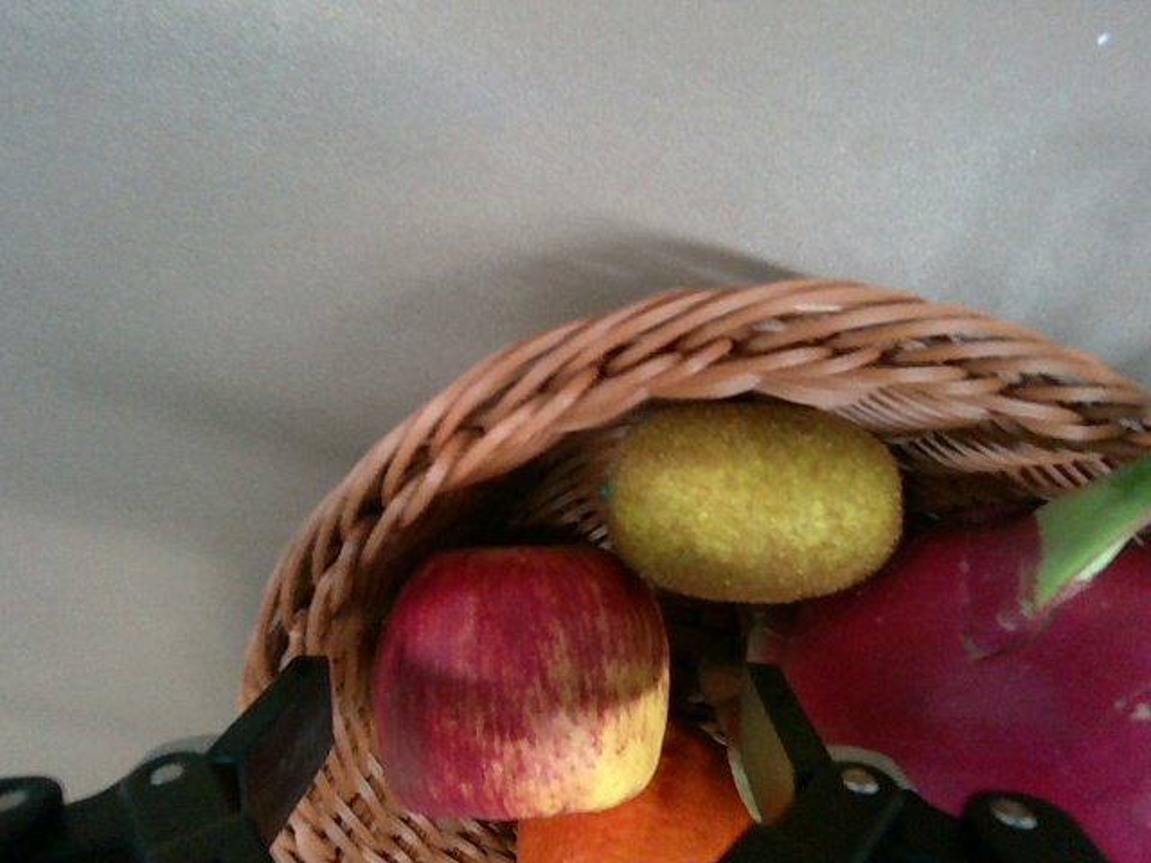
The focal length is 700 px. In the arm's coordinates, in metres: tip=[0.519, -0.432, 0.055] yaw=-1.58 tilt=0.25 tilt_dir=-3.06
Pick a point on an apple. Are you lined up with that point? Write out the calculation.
Apple: at (524, 680)
Spot straight below the gripper: (537, 702)
Error right in the image ≈ -0.001 m
Error up in the image ≈ 0.021 m
Image right, in the arm's axes = (cos(yaw), sin(yaw)) = (cos(-1.58), sin(-1.58)) = (-0.009, -1.000)
Image up, in the arm's axes = (-sin(yaw), cos(yaw)) = (1.000, -0.009)
Move = error right × image right + error up × image up = -0.001 × (-0.009, -1.000) + 0.021 × (1.000, -0.009) = (0.021, 0.001) m
Goal = tip + move = (0.519, -0.432) + (0.021, 0.001) = (0.540, -0.431) m
Distance to move = √(0.021² + 0.001²) = 0.021 m
Lined up (within 0.02 m)? 0.021 ≥ 0.02, so no
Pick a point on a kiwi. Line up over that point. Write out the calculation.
Kiwi: at (754, 498)
Spot straight below the gripper: (537, 702)
Error right in the image ≈ 0.047 m
Error up in the image ≈ 0.054 m
Image right, in the arm's axes = (cos(yaw), sin(yaw)) = (cos(-1.58), sin(-1.58)) = (-0.009, -1.000)
Image up, in the arm's axes = (-sin(yaw), cos(yaw)) = (1.000, -0.009)
Move = error right × image right + error up × image up = 0.047 × (-0.009, -1.000) + 0.054 × (1.000, -0.009) = (0.054, -0.047) m
Goal = tip + move = (0.519, -0.432) + (0.054, -0.047) = (0.573, -0.479) m
Distance to move = √(0.054² + (-0.047)²) = 0.072 m
Lined up before moving (within 0.02 m)? 0.072 ≥ 0.02, so no
